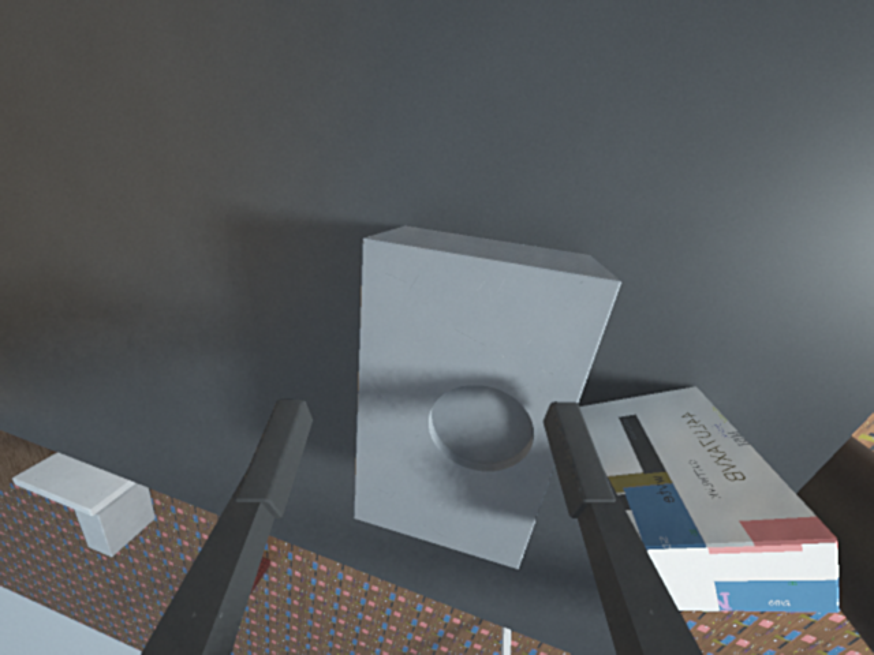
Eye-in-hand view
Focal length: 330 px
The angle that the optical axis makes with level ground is 65 deg.
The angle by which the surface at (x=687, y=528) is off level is 90 deg.
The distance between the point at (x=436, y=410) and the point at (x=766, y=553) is 11 cm.
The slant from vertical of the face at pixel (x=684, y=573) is 90 deg.
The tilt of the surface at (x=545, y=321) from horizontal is 0 deg.
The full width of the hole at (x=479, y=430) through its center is 4 cm.
